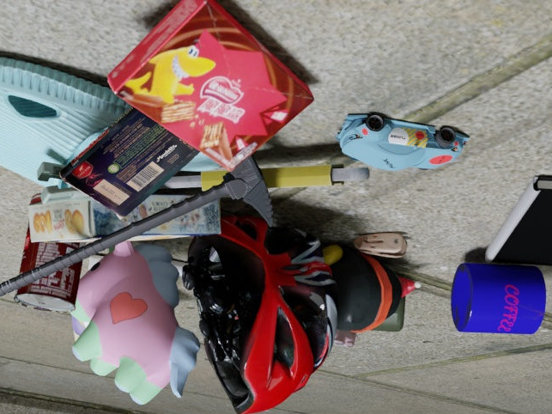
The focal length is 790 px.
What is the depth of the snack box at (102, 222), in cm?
79.3
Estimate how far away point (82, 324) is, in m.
1.209
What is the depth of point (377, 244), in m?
0.885
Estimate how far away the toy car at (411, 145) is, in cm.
66.2
